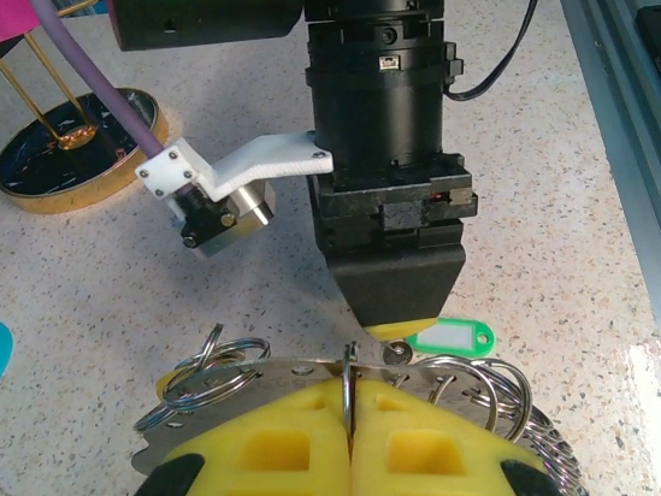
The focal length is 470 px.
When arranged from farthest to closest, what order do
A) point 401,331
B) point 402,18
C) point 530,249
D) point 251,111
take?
1. point 251,111
2. point 530,249
3. point 401,331
4. point 402,18

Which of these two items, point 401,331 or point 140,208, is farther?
point 140,208

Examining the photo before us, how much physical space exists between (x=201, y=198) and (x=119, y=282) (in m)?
0.180

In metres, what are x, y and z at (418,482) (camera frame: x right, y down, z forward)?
(0.011, 0.030, 0.061)

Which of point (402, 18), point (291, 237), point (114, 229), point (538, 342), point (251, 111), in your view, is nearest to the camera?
point (402, 18)

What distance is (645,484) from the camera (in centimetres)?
20.0

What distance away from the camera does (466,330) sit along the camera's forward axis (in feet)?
0.849

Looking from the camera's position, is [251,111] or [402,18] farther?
[251,111]

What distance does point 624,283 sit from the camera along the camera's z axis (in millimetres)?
257

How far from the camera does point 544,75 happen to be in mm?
384

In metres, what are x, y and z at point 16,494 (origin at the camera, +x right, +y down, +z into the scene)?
(-0.168, 0.132, 0.258)

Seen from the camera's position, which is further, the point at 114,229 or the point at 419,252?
the point at 114,229

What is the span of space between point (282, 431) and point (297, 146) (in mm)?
144

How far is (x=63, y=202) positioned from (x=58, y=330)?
0.400 ft

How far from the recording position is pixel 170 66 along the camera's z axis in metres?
0.524

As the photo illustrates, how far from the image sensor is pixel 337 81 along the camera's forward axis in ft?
0.557

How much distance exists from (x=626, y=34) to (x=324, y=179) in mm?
382

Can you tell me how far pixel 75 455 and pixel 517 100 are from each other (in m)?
0.390

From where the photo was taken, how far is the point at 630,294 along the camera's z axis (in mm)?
253

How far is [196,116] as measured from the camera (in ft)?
1.479

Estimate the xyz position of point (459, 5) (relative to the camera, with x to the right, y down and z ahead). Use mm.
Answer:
(137, -257, 483)

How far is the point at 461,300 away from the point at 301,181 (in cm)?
15.8

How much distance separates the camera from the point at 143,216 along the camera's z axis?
37.6 cm
